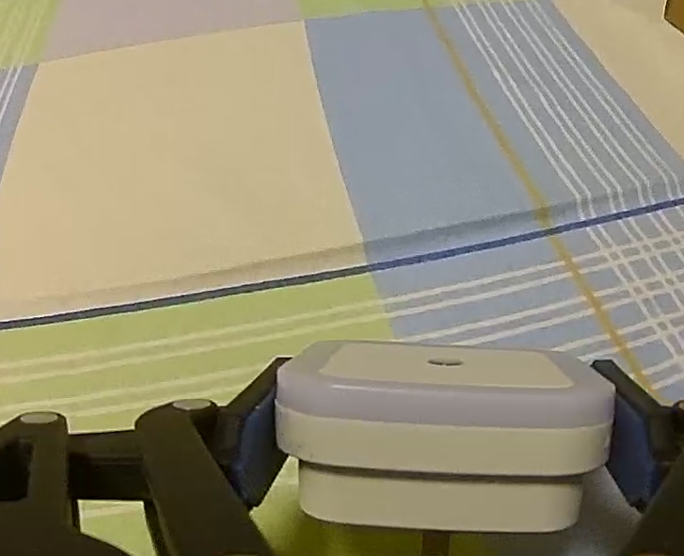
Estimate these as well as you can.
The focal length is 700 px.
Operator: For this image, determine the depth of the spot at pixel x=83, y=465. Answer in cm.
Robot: About 9.6 centimeters.
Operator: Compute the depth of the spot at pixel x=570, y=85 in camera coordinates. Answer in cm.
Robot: 31.6 centimeters.
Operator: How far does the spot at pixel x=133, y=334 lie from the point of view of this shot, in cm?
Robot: About 22.7 centimeters from the camera.
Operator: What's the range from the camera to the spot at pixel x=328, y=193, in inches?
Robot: Roughly 10.6 inches from the viewpoint.
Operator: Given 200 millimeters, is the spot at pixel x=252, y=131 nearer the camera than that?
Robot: no
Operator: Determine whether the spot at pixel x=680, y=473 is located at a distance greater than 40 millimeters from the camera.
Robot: yes
